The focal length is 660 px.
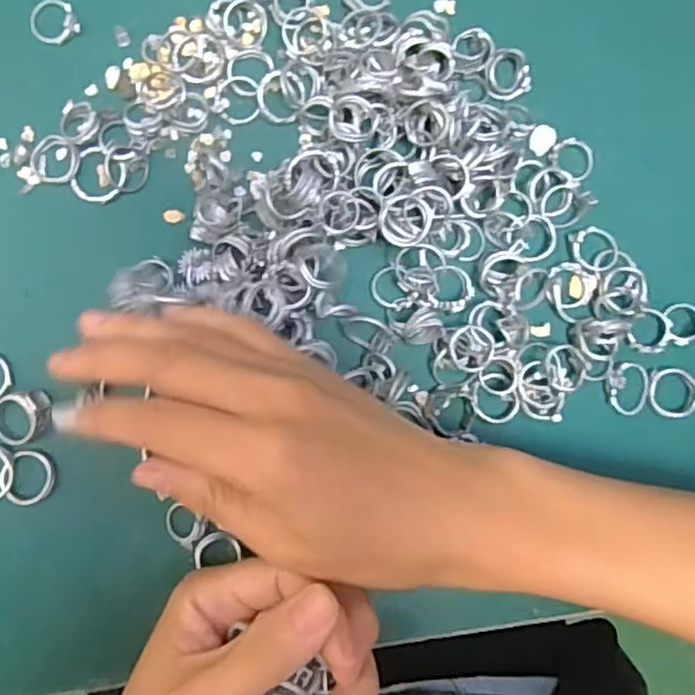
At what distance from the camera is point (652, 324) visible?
0.327 m

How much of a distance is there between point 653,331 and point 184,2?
0.266 metres

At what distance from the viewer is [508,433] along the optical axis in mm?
307

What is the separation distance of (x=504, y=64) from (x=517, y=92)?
1.5 cm

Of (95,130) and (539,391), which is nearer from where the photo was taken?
(95,130)

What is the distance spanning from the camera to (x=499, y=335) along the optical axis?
0.309 metres

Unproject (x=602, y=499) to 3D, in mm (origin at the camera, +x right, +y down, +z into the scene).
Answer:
(83, 49, 238)

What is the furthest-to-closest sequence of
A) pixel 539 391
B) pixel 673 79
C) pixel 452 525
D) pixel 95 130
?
pixel 673 79
pixel 539 391
pixel 95 130
pixel 452 525

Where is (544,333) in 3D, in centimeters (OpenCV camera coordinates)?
(8.8, -0.7, 31.5)

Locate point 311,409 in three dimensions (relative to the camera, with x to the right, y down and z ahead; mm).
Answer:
(-12, 19, 209)

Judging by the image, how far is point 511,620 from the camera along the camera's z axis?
30.9cm

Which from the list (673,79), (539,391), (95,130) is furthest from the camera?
(673,79)

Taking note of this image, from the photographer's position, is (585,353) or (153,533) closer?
(153,533)

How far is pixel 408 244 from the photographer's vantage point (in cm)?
28.8

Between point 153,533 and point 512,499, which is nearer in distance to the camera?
point 512,499

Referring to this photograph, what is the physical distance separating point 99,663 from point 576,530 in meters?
0.196

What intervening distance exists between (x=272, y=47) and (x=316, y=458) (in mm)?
200

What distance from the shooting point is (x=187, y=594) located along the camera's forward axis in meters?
0.238

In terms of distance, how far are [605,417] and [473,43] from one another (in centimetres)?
18.3

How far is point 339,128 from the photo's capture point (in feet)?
0.931

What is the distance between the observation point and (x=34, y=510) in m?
0.273

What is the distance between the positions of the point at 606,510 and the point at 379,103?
18.5cm

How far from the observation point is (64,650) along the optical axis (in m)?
0.272
